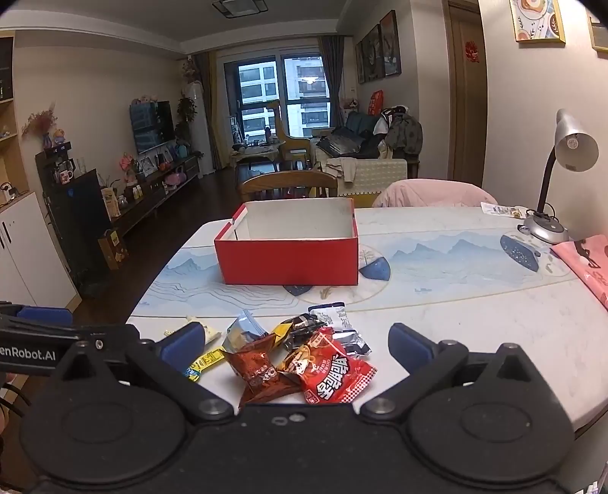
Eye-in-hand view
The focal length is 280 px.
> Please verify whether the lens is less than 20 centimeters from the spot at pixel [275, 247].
no
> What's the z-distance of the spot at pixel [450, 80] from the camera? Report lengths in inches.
70.1 inches
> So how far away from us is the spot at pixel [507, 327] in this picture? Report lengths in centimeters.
39.6 centimeters
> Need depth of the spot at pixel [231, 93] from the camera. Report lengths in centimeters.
452.1 centimeters
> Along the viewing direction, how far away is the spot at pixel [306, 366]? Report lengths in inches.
13.9 inches
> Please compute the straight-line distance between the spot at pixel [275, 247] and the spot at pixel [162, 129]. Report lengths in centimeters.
422.2 centimeters
